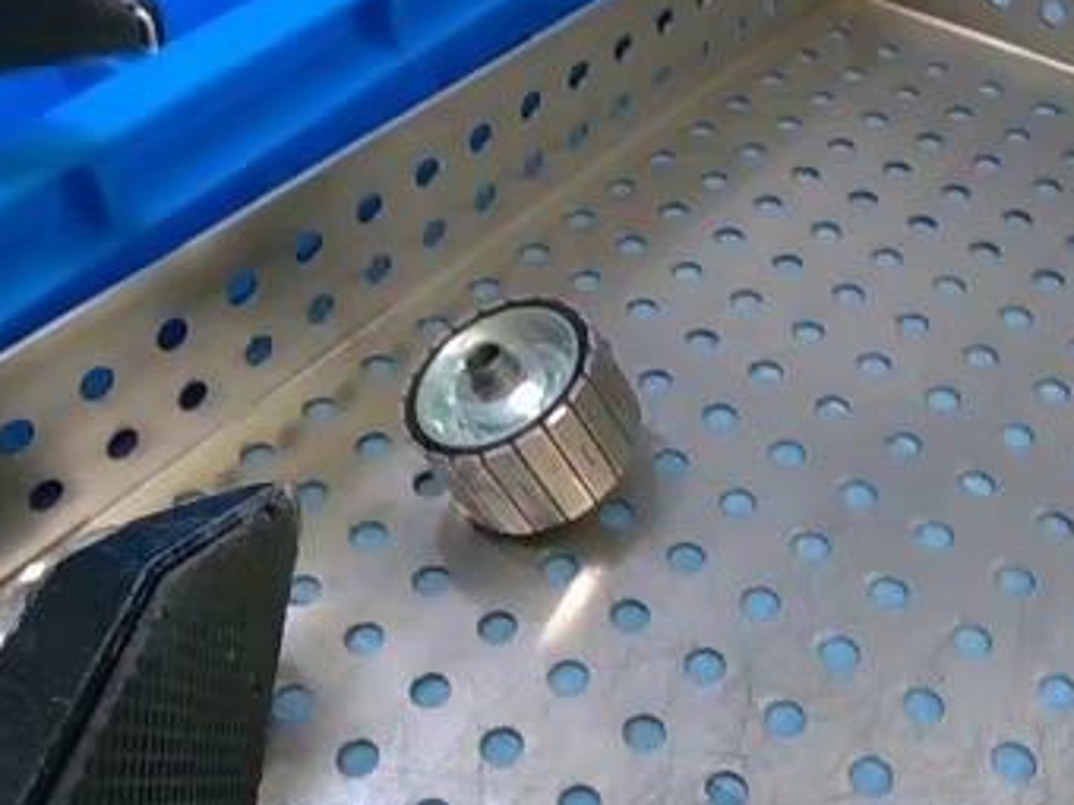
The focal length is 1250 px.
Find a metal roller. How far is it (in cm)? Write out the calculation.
Location: (519, 405)
Edges: (465, 326), (588, 510)
Apparent span = sqrt((588 - 465)**2 + (510 - 326)**2) = 221 px
Real span ~ 3.8 cm
Distance = focal length * real span / apparent span = 1250 * 3.8 / 221 = 21.5 cm
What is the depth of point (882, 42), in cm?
32.4
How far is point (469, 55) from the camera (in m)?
0.27
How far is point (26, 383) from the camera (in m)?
0.20
